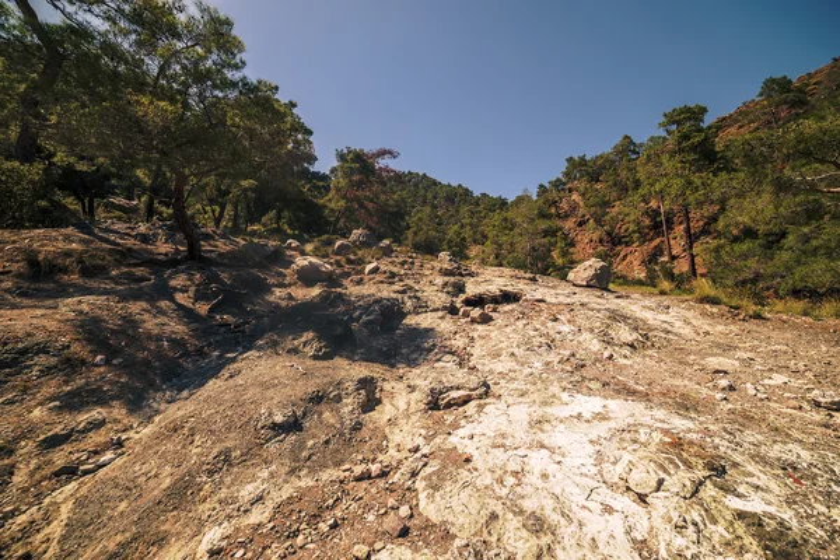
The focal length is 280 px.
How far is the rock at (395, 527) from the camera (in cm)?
319.1
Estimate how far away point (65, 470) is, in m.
3.78
